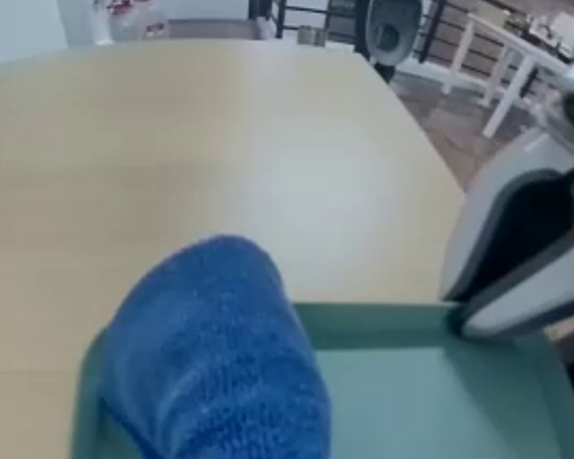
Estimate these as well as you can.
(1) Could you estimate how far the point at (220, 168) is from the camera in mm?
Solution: 226 millimetres
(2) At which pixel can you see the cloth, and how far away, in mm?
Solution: (230, 421), 61 millimetres
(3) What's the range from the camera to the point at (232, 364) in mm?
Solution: 71 millimetres
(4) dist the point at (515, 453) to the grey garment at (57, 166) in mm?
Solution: Not in the image
